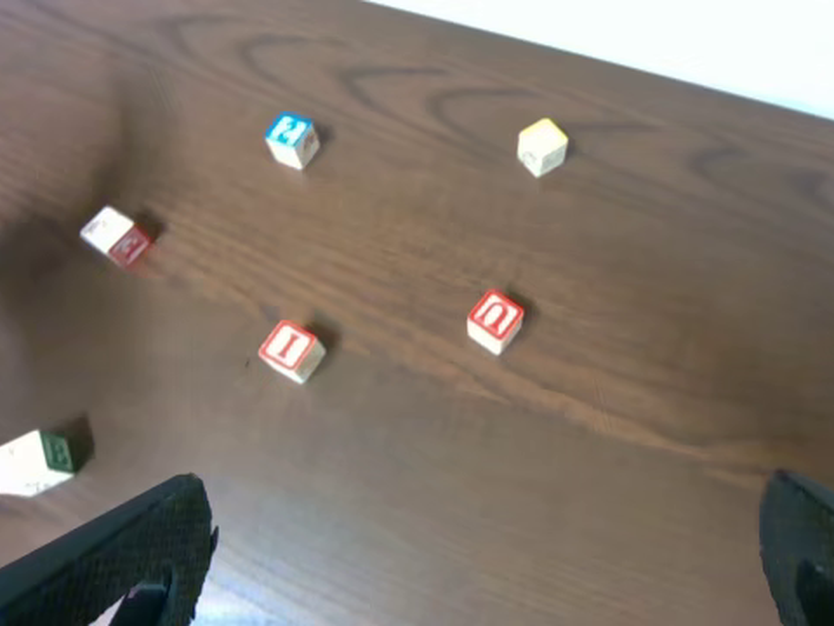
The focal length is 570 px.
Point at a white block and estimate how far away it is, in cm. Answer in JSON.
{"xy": [541, 150], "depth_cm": 46.3}
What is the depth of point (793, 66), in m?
0.491
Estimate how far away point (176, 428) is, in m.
0.401
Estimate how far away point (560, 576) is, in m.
0.363
